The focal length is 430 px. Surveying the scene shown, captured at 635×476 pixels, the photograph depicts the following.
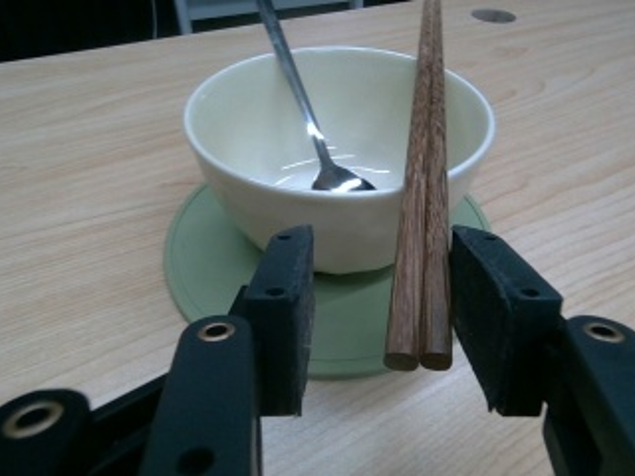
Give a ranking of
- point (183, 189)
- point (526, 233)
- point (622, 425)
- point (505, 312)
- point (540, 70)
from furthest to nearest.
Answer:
point (540, 70), point (183, 189), point (526, 233), point (505, 312), point (622, 425)

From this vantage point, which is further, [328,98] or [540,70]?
[540,70]

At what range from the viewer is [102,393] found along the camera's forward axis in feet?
0.520

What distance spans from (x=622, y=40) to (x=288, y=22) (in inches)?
13.46

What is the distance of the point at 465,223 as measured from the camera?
0.217m

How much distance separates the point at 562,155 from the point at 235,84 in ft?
0.683

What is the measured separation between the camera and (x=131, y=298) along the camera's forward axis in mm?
191

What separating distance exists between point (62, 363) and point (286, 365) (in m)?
0.133

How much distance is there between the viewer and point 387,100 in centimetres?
21.7

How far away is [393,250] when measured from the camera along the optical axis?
0.162 m

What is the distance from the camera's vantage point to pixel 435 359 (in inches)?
3.13

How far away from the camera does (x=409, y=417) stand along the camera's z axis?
0.151 metres

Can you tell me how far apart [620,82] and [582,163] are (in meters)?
0.149

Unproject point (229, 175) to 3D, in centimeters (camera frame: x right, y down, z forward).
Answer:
(-2.8, -2.0, 14.0)

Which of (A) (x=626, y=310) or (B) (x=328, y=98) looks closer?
(A) (x=626, y=310)

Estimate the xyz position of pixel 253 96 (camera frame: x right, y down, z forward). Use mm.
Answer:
(-31, -68, 207)

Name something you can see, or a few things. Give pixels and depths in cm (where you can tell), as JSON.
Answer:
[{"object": "metal spoon", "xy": [302, 98], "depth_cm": 20.5}, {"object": "green coaster", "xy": [205, 268], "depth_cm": 19.7}, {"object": "cream bowl", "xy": [336, 149]}]

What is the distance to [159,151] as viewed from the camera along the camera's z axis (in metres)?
0.274
